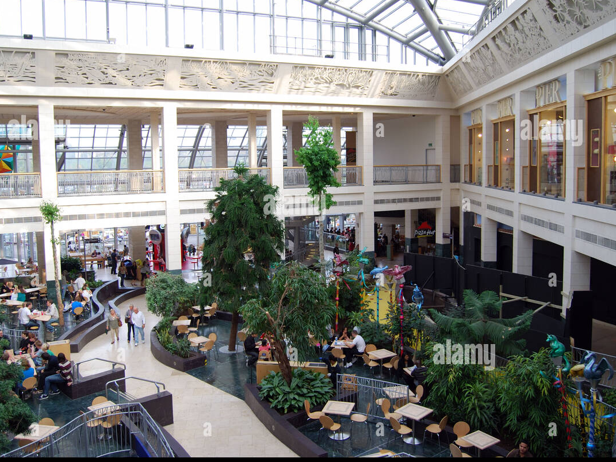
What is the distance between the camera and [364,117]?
2476 cm

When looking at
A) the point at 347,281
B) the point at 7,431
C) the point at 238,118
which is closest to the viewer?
the point at 7,431

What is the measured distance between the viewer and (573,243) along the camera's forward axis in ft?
45.4

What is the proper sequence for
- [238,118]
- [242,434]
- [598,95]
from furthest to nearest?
[238,118] → [598,95] → [242,434]

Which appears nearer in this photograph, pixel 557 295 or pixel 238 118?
pixel 557 295

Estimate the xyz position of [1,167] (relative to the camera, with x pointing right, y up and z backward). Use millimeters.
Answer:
(-14779, 3077, -26245)

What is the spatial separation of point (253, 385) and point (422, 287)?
29.0 feet

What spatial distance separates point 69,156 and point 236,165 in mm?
24420

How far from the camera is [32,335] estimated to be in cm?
1500

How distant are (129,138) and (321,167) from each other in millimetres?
13829

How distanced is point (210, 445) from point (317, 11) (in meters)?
26.5

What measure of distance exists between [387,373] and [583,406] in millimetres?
5928

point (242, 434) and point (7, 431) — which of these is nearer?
point (7, 431)

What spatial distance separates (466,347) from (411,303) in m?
5.49

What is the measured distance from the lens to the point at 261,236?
14.9 m

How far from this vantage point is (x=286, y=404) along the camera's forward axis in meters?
11.1

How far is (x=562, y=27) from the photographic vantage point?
44.3 ft

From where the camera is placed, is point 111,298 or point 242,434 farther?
point 111,298

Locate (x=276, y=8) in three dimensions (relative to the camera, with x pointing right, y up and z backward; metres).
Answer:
(-1.73, 12.10, -30.06)

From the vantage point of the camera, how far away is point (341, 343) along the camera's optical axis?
46.0 feet

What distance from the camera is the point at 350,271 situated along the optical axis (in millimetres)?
16862

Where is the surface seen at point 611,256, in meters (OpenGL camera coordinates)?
(6.46, -0.54, -11.93)
